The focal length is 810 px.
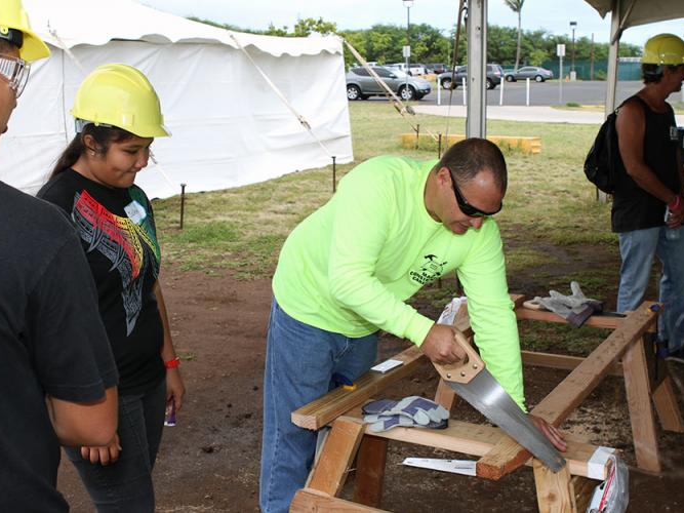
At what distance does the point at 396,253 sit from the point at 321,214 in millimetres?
285

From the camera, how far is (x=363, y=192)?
2.46 m

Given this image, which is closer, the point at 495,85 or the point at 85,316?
the point at 85,316

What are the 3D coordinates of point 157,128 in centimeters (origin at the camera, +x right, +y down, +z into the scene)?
(-55, -38, 244)

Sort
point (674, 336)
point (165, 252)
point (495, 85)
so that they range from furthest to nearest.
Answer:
point (495, 85) → point (165, 252) → point (674, 336)

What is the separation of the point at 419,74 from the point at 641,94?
47154 mm

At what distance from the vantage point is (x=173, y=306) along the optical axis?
696 centimetres

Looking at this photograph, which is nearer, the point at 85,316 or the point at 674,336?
the point at 85,316

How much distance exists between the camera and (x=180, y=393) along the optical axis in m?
2.87

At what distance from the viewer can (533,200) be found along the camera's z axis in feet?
37.6

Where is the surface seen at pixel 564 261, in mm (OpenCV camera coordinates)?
(2251, 46, 8148)

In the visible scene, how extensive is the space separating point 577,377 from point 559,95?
33.6 meters

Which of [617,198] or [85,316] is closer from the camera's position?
[85,316]

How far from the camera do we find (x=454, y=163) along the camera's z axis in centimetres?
243

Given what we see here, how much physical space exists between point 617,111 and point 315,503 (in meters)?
3.16

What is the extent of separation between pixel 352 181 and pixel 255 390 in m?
2.86

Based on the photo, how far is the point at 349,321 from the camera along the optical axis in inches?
111

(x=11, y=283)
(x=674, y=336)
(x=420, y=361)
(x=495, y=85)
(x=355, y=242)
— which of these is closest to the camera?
(x=11, y=283)

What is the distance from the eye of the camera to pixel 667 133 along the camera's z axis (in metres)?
4.67

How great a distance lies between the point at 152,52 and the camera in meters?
10.9

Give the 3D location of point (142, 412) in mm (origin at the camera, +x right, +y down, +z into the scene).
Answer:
(-592, 464, 2429)

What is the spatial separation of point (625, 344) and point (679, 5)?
5986 mm

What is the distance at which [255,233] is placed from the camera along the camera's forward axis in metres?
9.82
